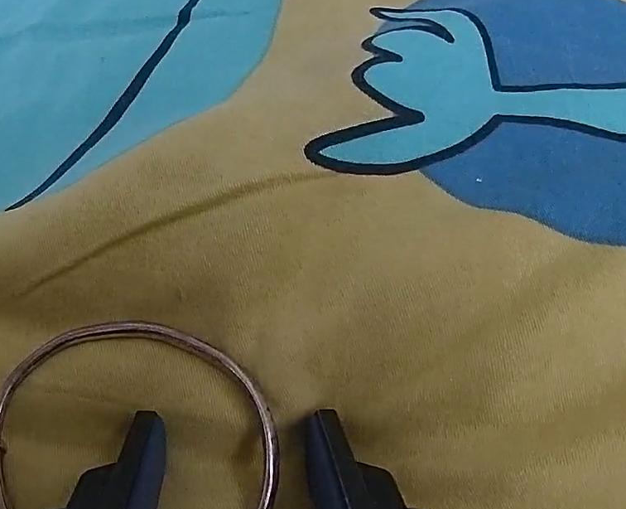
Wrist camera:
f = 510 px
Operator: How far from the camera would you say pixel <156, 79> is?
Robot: 14.9 centimetres from the camera.
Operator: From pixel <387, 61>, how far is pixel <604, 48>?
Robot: About 8.2 centimetres, straight-line.
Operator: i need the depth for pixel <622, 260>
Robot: It's about 10.3 centimetres away.
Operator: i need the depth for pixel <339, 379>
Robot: Roughly 9.8 centimetres from the viewpoint.
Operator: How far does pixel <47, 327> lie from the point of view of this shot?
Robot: That's 10.6 centimetres.
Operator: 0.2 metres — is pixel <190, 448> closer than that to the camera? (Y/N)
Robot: Y.
